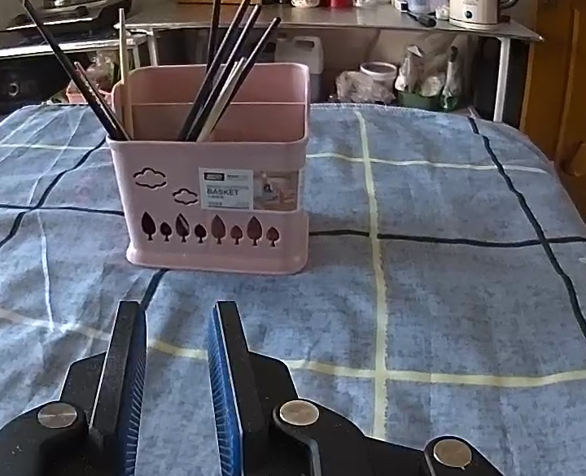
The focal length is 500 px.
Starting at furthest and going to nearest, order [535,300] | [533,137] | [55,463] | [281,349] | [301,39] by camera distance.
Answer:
1. [301,39]
2. [533,137]
3. [535,300]
4. [281,349]
5. [55,463]

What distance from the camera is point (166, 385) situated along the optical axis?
0.293 metres

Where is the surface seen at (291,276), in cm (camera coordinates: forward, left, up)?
(38.5, 0.1, -2.9)

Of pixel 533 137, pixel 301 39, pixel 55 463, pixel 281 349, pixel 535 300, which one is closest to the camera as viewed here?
pixel 55 463

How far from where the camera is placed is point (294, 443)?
77mm

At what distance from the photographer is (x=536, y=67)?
132.5cm

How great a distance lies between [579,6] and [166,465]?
155.0 cm

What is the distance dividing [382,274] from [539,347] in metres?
0.136

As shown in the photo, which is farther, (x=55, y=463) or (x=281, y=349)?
(x=281, y=349)

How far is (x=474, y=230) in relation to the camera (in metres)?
0.437

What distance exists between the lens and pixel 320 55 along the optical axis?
5.223 ft

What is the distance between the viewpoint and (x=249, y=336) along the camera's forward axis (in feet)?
1.093

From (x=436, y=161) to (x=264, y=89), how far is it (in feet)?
0.826

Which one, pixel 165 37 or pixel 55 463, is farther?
pixel 165 37

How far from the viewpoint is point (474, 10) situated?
3.844 ft

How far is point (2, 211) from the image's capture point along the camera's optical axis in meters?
0.452

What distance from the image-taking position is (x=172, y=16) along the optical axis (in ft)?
4.370

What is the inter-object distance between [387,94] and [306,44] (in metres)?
0.312

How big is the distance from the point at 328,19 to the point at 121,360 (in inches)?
53.43

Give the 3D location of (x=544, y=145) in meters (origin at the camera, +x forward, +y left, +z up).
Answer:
(1.457, -0.826, 0.269)

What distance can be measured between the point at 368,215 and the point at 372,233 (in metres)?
0.027

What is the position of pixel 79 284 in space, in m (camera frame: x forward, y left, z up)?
(0.364, 0.164, -0.038)

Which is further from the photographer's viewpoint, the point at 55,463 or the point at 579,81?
the point at 579,81
